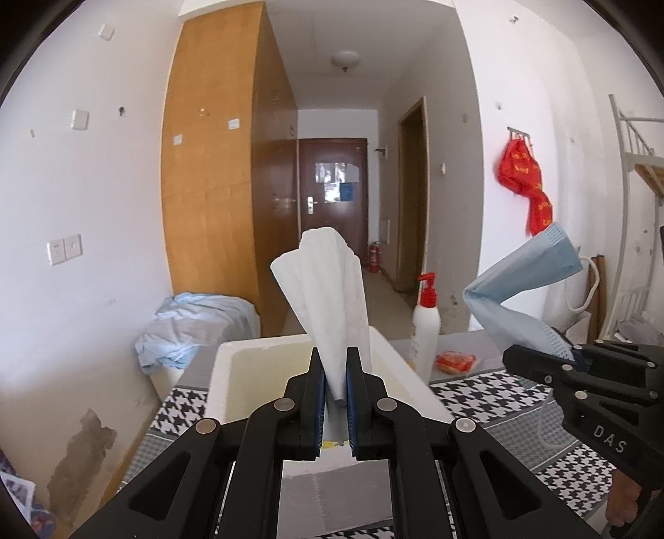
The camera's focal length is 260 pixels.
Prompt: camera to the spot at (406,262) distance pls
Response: 282.9 cm, roughly.

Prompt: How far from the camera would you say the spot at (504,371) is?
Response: 41.6 cm or so.

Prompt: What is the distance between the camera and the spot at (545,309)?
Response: The depth is 142.6 cm.

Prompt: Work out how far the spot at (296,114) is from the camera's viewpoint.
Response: Looks like 304.2 cm.

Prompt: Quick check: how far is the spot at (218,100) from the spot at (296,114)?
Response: They're about 249.1 cm apart.

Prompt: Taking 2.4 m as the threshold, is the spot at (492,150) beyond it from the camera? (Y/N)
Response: N

